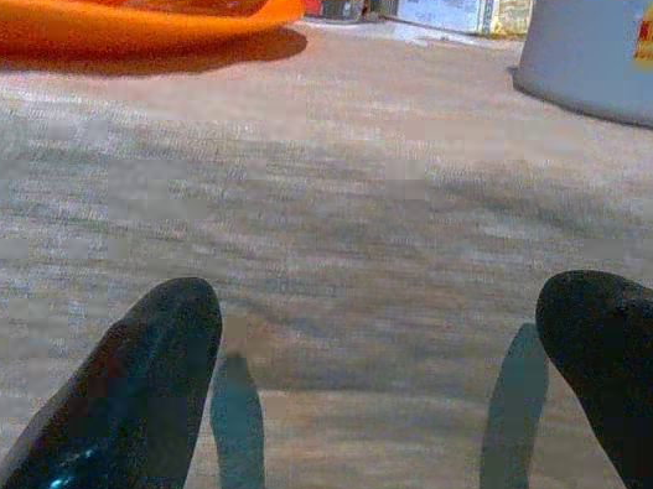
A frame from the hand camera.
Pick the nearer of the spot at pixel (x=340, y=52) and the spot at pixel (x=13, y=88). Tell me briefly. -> The nearer one is the spot at pixel (x=13, y=88).
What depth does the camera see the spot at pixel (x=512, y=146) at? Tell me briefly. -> Estimated at 10.9 centimeters.
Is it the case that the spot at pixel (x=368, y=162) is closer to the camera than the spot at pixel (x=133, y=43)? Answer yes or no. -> yes
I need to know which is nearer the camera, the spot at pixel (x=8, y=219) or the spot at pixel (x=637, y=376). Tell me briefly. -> The spot at pixel (x=637, y=376) is nearer.
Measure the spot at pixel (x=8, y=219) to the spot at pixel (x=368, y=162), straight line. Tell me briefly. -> approx 8.1 centimeters
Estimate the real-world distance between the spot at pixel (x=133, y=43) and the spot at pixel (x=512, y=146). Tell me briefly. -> Straight line: 10.1 centimeters.
